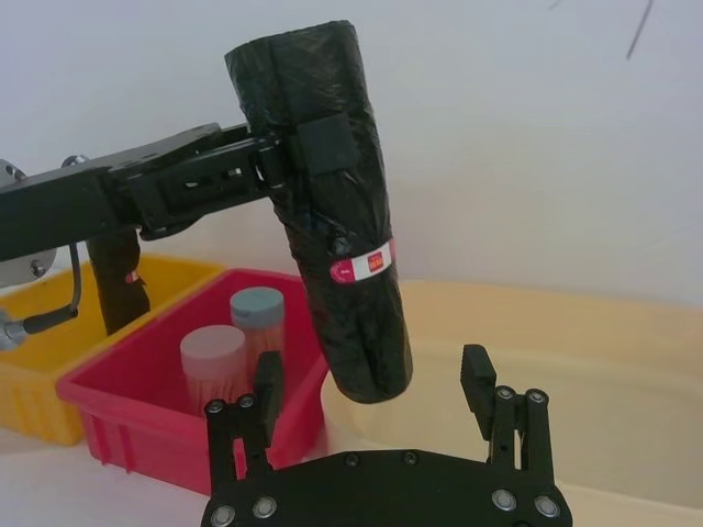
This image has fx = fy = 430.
garbage bag position in the image	x=331, y=198
